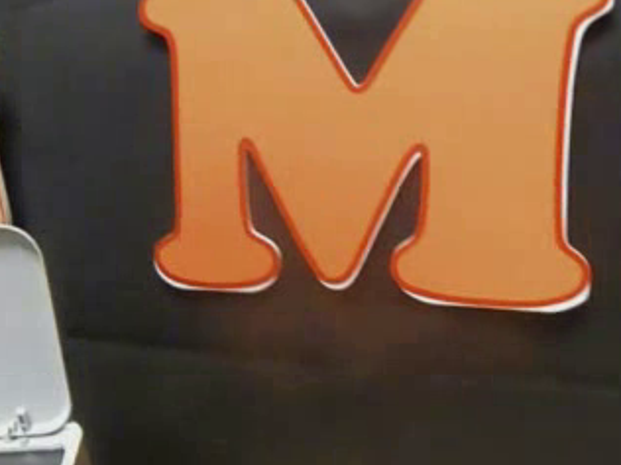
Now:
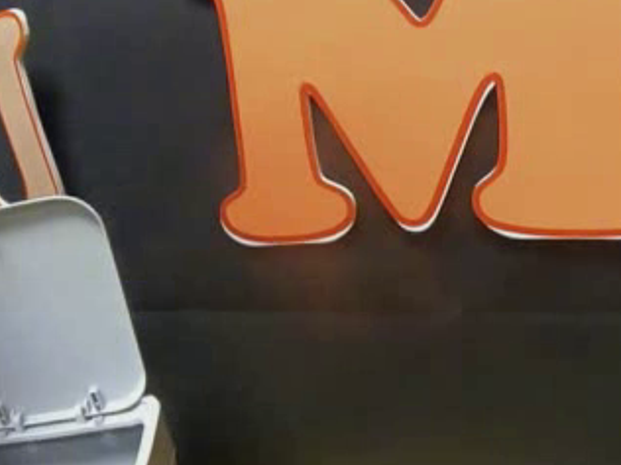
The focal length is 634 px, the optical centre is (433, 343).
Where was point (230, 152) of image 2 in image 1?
[169, 196]
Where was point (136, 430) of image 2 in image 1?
[58, 453]
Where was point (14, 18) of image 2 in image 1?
out of view
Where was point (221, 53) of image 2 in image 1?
[169, 100]
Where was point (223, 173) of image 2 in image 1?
[160, 215]
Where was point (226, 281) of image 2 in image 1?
[155, 317]
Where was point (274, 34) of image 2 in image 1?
[220, 87]
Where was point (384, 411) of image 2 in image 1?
[293, 453]
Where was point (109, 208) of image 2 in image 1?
[50, 238]
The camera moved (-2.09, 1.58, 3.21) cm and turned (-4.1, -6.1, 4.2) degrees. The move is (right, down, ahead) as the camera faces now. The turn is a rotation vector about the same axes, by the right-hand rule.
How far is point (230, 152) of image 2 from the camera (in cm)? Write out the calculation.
In image 1: (169, 196)
Lens distortion: too large to triangulate
Depth by eye ~ 57.2 cm
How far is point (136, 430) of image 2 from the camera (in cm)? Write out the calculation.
In image 1: (58, 453)
Lens distortion: too large to triangulate
Depth by eye ~ 55.3 cm
